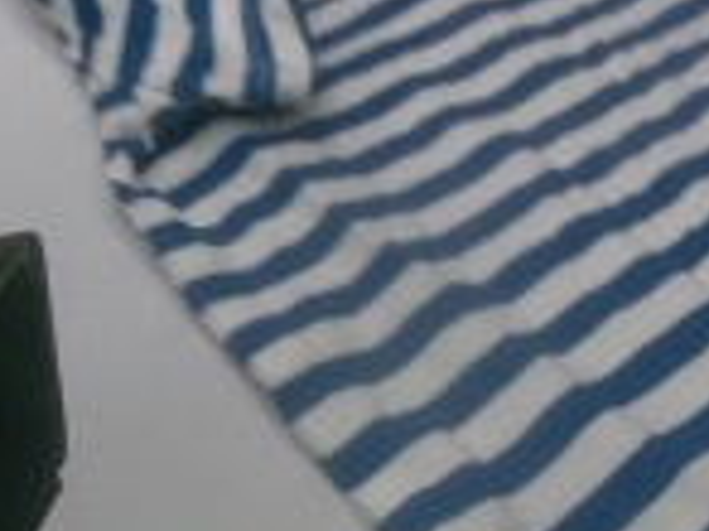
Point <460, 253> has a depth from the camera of 10 inches.
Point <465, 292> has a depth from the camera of 9 inches.
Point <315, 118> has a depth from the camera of 11 inches.
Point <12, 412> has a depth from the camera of 3 inches.
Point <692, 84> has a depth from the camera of 12 inches.
